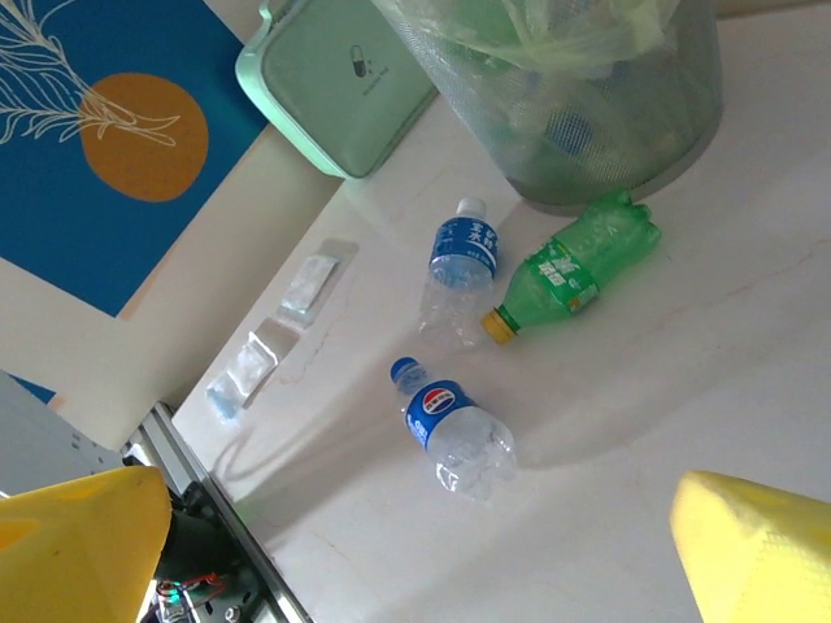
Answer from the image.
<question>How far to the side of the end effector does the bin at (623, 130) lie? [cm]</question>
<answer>right: 16 cm</answer>
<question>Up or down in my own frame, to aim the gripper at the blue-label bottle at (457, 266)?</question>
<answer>down</answer>
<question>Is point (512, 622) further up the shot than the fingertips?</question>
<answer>no</answer>
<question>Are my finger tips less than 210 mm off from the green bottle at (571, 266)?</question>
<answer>no</answer>
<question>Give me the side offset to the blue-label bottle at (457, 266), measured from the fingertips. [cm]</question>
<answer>right: 4 cm</answer>
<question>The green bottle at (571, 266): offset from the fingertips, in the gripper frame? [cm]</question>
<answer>right: 12 cm, then down: 8 cm, then forward: 31 cm</answer>
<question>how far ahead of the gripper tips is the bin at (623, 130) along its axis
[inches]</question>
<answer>14 in</answer>
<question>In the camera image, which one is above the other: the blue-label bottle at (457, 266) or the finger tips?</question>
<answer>the blue-label bottle at (457, 266)</answer>
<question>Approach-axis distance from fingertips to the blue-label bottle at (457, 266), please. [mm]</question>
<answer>376 mm</answer>
